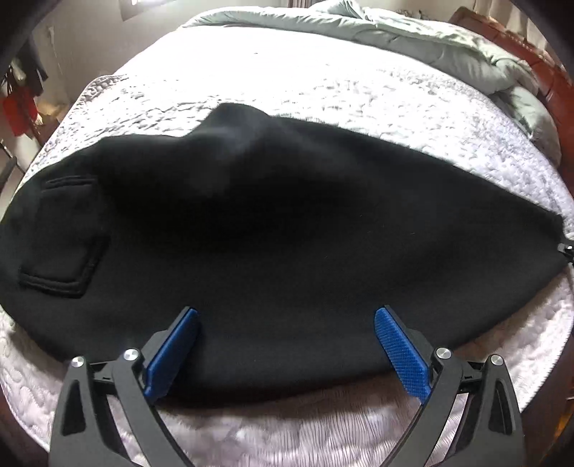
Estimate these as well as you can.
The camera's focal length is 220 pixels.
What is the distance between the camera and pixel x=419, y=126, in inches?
The camera is 8.9in from pixel x=419, y=126.
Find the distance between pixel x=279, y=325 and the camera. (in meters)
Its depth is about 0.108m.
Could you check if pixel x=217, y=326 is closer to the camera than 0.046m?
No.
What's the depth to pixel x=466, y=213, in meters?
Its depth is about 0.138m.
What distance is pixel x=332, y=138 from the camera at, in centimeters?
Depth: 14.3cm.
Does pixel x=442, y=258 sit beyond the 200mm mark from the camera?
No.
